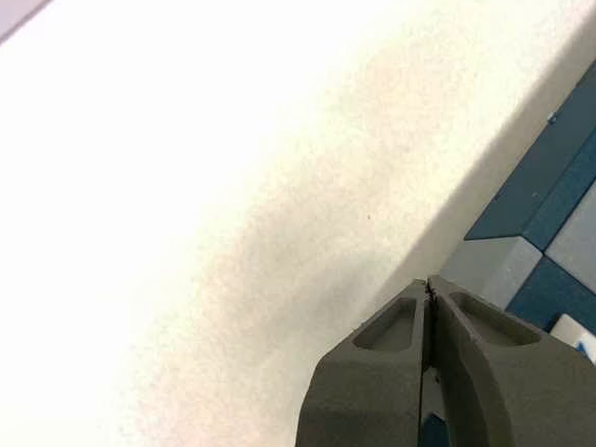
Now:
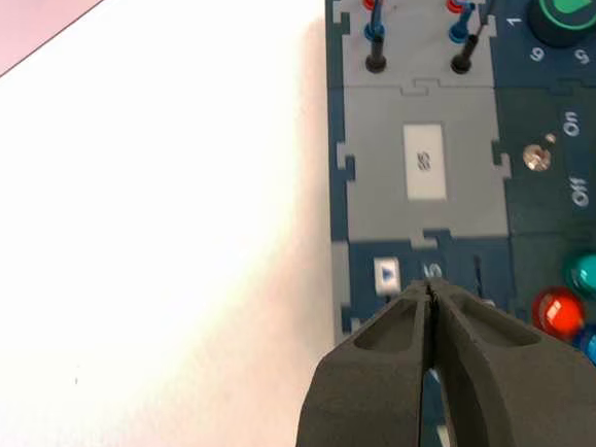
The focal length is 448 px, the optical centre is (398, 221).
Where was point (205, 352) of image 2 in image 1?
out of view
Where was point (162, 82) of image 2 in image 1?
[107, 156]
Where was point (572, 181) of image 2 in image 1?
out of view
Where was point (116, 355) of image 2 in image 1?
out of view
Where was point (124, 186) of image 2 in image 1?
[55, 352]
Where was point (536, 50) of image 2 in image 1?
out of view
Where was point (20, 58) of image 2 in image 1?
out of view
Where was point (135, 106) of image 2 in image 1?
[62, 202]
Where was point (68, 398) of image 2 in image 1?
out of view
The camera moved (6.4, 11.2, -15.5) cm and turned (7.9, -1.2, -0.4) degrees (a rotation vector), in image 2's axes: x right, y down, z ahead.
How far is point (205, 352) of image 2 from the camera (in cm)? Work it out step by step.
In image 1: out of view, so can't triangulate
Depth ≈ 33.1 cm
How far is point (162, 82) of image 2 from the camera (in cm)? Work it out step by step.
In image 1: (107, 156)
Lens distortion: small
With the camera's turn undone = (107, 156) rotated by (-7.9, 1.2, 0.4) degrees = (123, 217)
Parallax in y = 217 - 82 = 135 px
Pixels from centre = 217 - 221 = -4 px
Depth = (focal length · move down - pixels from centre · move ahead) / parallax = (448 · 11.2 - (-4) · (-15.5)) / 135 = (5017.6 - 62) / 135 = 4955.6 / 135 = 36.7 cm
